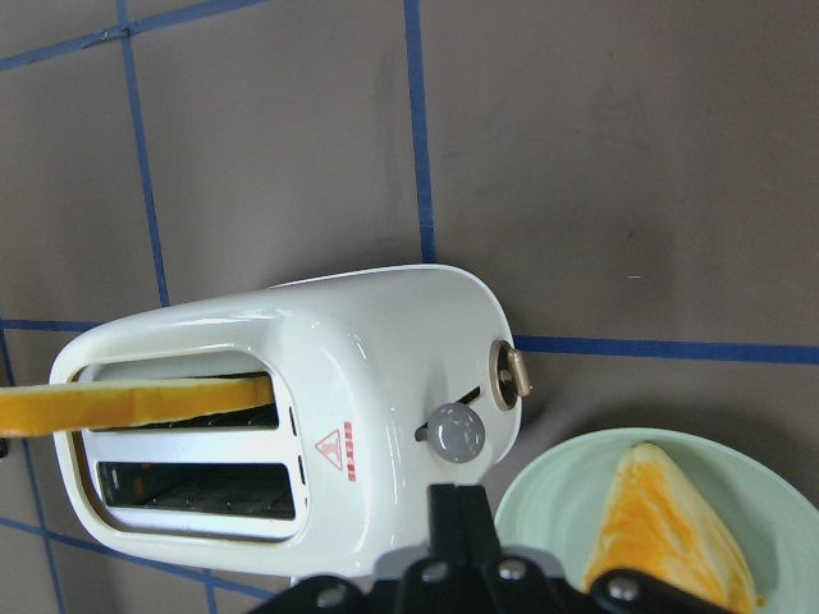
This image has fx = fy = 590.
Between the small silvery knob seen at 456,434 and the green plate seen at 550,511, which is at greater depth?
The green plate.
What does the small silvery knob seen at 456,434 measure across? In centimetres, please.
2.4 centimetres.
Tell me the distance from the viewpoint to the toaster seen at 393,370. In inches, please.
9.5 inches.
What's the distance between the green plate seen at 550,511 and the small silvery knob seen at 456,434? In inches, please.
7.2 inches.
